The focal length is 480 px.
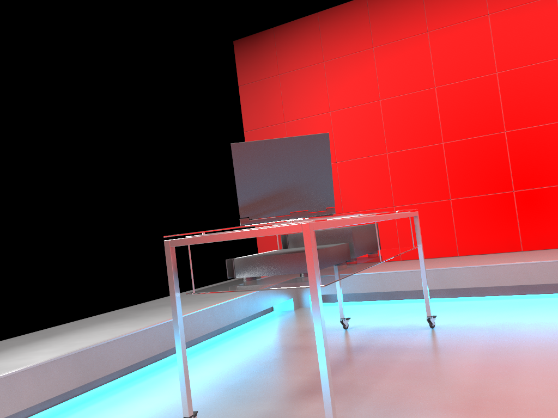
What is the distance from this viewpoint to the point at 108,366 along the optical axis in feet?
7.29

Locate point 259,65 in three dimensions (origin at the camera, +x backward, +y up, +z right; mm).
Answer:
(-5072, 1513, -203)

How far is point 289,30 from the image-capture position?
4.91 m

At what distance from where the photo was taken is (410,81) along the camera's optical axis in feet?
14.3

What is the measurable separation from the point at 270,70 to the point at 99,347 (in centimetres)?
358

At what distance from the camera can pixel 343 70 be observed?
4648 millimetres

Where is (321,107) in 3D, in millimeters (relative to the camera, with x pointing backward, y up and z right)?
(-4761, 1001, 416)

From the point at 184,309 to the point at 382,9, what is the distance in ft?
10.7

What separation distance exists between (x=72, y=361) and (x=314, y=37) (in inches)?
150

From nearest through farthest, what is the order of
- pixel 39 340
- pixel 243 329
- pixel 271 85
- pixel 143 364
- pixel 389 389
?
pixel 389 389, pixel 39 340, pixel 143 364, pixel 243 329, pixel 271 85

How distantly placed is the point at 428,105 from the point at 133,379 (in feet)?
10.8

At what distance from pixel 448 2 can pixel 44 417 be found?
4229 millimetres

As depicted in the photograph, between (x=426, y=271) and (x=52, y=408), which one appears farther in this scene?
(x=426, y=271)

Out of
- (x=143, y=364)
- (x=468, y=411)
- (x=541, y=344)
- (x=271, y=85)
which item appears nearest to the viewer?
(x=468, y=411)

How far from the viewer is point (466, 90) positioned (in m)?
4.14

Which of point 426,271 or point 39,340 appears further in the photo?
point 426,271

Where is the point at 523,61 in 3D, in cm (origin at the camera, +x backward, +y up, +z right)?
(-394, 120, 199)

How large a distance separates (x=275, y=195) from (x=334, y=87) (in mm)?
3265

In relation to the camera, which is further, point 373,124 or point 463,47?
point 373,124

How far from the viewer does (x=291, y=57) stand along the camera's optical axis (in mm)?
4901

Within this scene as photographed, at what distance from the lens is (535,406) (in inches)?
61.4

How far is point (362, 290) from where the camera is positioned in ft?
12.4

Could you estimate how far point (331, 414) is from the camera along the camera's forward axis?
4.54 feet
